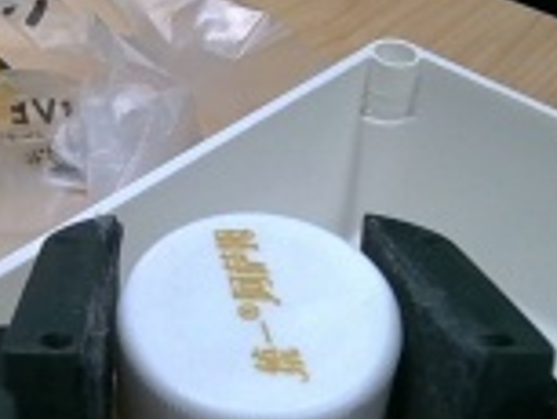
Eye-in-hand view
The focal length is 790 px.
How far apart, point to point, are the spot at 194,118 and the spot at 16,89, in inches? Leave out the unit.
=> 3.6
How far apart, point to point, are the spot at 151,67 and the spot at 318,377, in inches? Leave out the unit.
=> 10.6
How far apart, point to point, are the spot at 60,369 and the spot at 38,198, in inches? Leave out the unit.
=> 6.0
